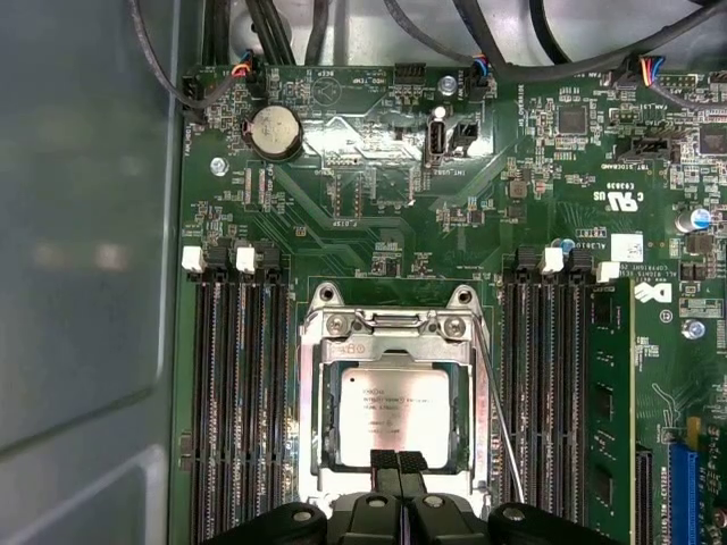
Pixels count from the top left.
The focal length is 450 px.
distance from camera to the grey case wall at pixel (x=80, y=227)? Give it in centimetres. 12.9 centimetres
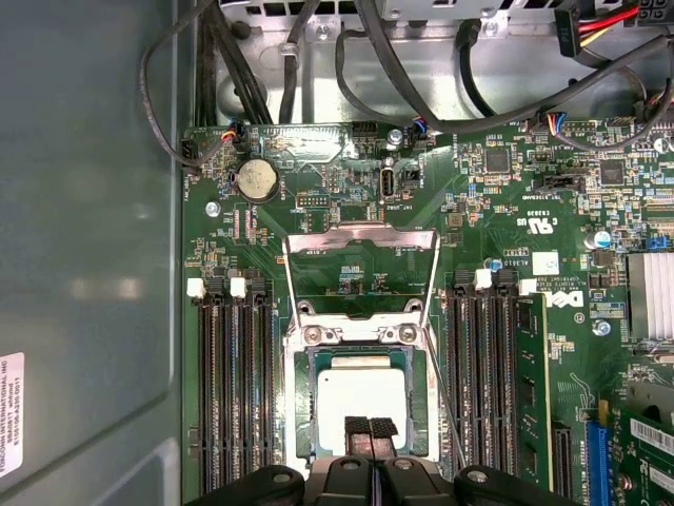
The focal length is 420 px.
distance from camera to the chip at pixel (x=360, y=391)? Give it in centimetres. 19.9 centimetres
